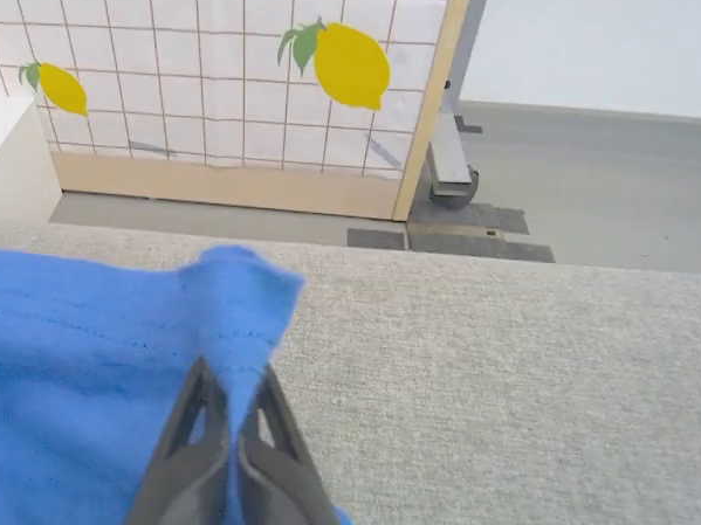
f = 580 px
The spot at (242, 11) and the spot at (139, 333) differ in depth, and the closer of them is the spot at (139, 333).
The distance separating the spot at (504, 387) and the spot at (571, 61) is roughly 79 centimeters.
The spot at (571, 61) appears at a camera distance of 87 centimeters.
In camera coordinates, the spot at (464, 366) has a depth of 19 centimeters.
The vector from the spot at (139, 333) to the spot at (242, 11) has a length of 54 centimeters.
